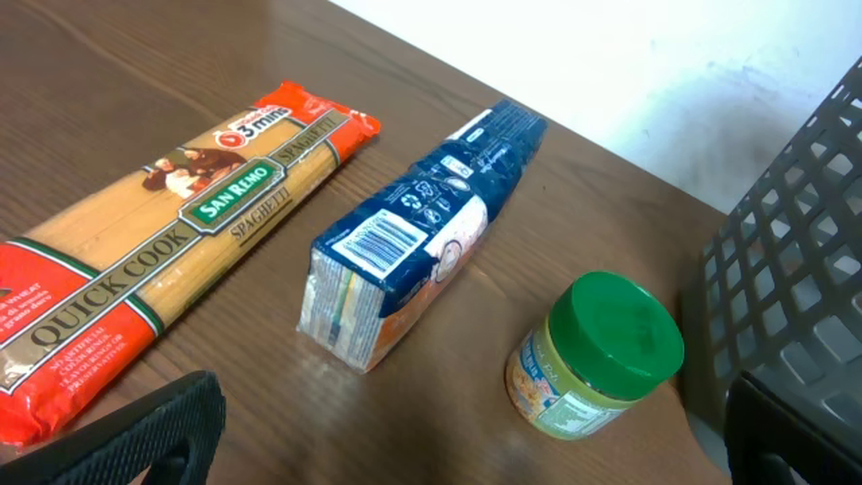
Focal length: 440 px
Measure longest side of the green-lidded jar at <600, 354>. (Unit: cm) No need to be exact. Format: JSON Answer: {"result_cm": 10}
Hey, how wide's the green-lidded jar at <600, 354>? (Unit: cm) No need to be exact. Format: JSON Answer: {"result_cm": 6}
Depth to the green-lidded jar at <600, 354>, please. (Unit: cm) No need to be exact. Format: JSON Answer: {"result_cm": 21}
